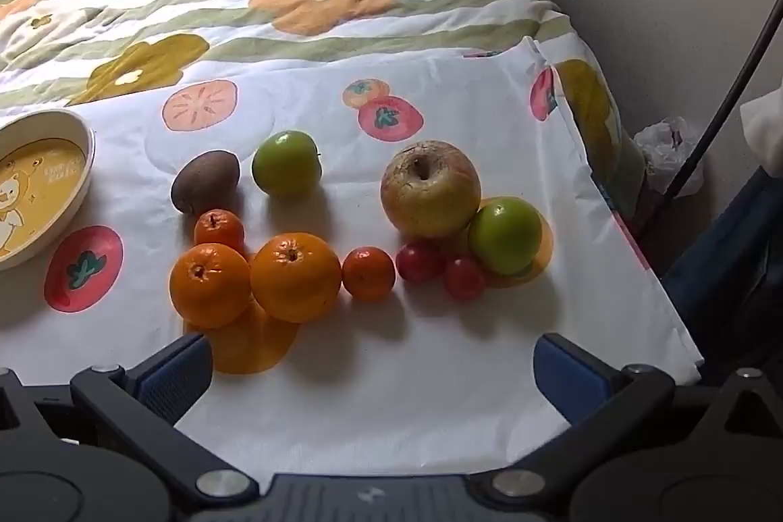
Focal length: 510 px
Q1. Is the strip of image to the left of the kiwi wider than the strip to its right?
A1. no

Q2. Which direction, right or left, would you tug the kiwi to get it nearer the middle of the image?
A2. right

